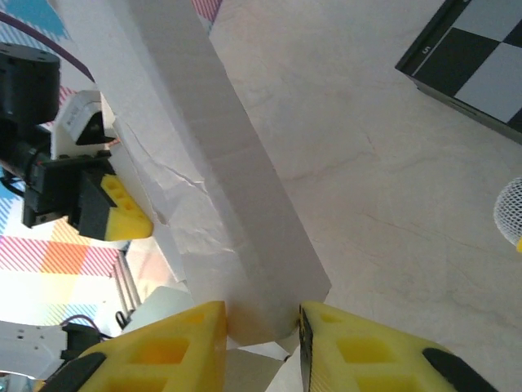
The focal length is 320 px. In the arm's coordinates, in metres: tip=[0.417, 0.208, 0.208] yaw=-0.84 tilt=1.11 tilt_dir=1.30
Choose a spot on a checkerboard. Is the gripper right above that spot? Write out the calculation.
Checkerboard: at (465, 56)
Where the gripper would land: (262, 318)
Offset right in the picture ≈ 0.048 m
Offset up in the picture ≈ 0.169 m
Picture right, in the arm's axes = (cos(yaw), sin(yaw)) = (cos(-0.84), sin(-0.84)) = (0.667, -0.745)
Picture up, in the arm's axes = (-sin(yaw), cos(yaw)) = (0.745, 0.667)
Move = offset right · picture right + offset up · picture up = 0.048 · (0.667, -0.745) + 0.169 · (0.745, 0.667) = (0.158, 0.077) m
New position = tip + move = (0.417, 0.208) + (0.158, 0.077) = (0.575, 0.285) m
Distance to move = √(0.158² + 0.077²) = 0.176 m
Lined up (within 0.02 m)? 0.176 ≥ 0.02, so no
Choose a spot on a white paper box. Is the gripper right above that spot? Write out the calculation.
White paper box: at (207, 175)
Where the gripper would land: (262, 318)
Offset right in the picture ≈ 0.009 m, ignoring height (the point only appears left of the landing spot because of the viewpoint)
Offset up in the picture ≈ 0.034 m
Picture right, in the arm's axes = (cos(yaw), sin(yaw)) = (cos(-0.84), sin(-0.84)) = (0.667, -0.745)
Picture up, in the arm's axes = (-sin(yaw), cos(yaw)) = (0.745, 0.667)
Move = offset right · picture right + offset up · picture up = 0.009 · (0.667, -0.745) + 0.034 · (0.745, 0.667) = (0.031, 0.016) m
New position = tip + move = (0.417, 0.208) + (0.031, 0.016) = (0.448, 0.224) m
Distance to move = √(0.031² + 0.016²) = 0.035 m
Lined up (within 0.02 m)? 0.035 ≥ 0.02, so no
